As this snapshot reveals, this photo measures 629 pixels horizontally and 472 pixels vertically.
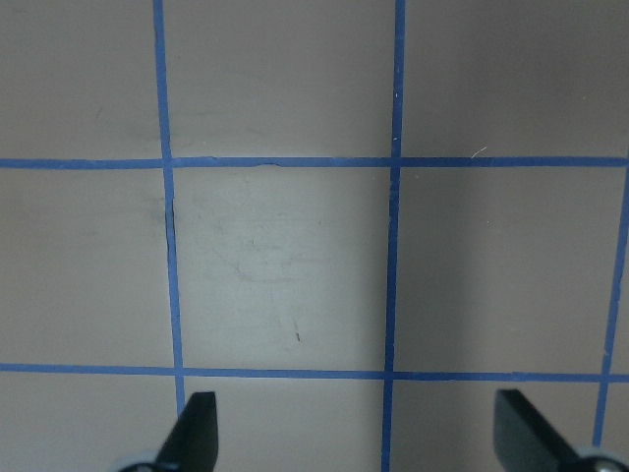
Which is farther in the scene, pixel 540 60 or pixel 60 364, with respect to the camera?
pixel 60 364

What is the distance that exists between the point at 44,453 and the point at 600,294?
0.671 meters

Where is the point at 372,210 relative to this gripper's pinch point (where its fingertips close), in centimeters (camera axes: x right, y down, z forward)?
(4.5, -8.4, 32.1)

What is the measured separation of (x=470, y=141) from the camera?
465mm

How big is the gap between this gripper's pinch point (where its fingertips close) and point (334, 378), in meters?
0.372

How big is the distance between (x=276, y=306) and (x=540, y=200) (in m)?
0.302

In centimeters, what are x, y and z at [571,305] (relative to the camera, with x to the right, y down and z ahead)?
(27.3, 7.6, 49.1)

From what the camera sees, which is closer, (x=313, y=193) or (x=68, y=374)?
(x=313, y=193)

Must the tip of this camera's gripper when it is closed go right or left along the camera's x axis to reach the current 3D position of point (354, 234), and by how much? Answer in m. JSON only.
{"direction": "right", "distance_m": 0.026}

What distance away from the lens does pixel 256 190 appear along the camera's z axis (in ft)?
1.583

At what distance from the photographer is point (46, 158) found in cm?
48.5

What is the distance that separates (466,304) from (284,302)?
0.653ft

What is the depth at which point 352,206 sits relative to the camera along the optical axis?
0.482 metres

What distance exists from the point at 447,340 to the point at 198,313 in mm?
280

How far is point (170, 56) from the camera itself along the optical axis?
46.1 cm

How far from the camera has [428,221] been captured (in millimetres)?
482

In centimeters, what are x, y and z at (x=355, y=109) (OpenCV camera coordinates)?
(3.7, -12.8, 46.4)

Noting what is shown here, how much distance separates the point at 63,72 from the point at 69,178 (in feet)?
0.359

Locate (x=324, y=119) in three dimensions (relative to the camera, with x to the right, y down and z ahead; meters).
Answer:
(0.006, -0.119, 0.467)

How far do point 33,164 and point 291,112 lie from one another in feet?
0.929

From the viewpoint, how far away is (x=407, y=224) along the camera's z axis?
0.483 meters

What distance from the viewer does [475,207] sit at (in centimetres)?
47.7

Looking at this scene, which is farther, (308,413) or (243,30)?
(308,413)

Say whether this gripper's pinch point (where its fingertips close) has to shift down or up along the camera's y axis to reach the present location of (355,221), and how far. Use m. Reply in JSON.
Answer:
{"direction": "up", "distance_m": 0.073}

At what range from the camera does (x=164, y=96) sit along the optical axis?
18.45 inches
